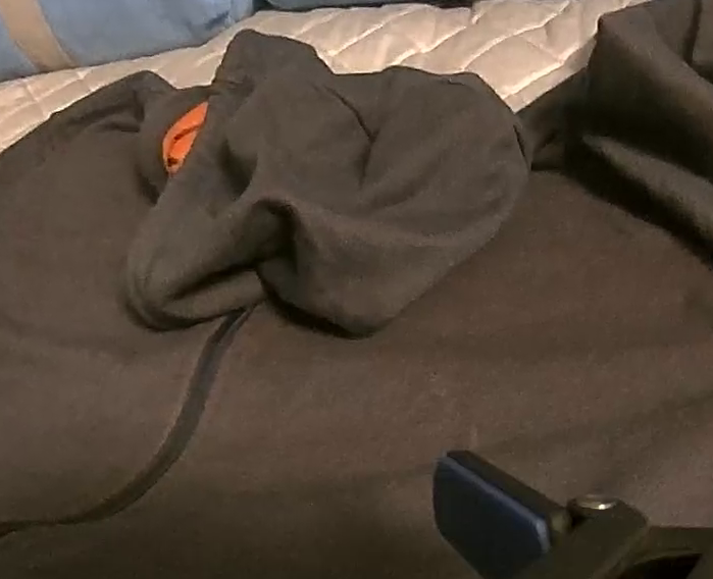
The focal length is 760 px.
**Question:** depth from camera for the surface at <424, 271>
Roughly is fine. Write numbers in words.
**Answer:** Thirty-one centimetres

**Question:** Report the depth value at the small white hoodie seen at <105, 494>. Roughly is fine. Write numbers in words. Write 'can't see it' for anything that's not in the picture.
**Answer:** can't see it

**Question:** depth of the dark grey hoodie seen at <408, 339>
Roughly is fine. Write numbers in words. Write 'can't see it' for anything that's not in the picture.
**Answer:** Thirty centimetres

